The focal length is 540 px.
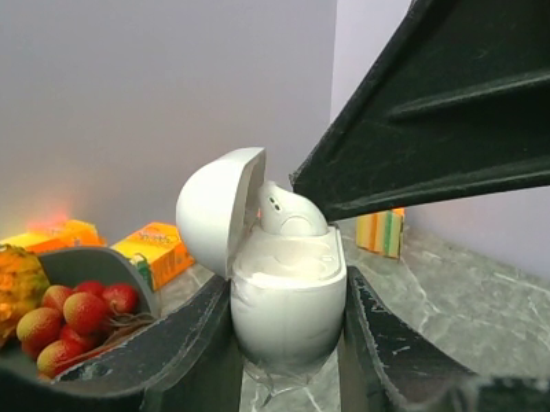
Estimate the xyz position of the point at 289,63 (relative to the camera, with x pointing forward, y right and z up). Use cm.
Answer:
(91.2, 2.6, 24.0)

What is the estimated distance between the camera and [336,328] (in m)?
0.110

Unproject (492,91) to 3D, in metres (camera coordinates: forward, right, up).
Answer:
(0.124, 0.052, 0.027)

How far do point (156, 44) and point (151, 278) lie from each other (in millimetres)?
319

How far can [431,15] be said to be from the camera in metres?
0.125

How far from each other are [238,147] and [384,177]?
77.8 cm

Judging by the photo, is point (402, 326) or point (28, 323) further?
point (28, 323)

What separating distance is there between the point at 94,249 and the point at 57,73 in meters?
0.222

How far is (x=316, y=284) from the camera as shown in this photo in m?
0.104

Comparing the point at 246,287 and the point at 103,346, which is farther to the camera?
the point at 103,346

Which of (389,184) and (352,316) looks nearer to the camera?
(352,316)

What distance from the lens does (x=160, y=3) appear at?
0.738 meters

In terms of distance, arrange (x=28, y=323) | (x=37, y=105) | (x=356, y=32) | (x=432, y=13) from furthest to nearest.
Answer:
(x=356, y=32) > (x=37, y=105) > (x=28, y=323) > (x=432, y=13)

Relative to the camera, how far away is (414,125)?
0.442ft

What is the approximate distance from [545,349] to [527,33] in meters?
0.577

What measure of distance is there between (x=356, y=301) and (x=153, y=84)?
71.4 centimetres

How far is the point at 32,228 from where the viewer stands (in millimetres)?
738

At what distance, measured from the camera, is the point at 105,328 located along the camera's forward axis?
54.6 centimetres

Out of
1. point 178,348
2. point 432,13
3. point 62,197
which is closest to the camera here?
point 178,348

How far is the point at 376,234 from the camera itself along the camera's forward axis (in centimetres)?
79.2

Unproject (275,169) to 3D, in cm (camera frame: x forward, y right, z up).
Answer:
(98.1, 0.3, 6.6)

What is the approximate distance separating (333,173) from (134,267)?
0.540m

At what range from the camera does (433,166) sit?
136 millimetres
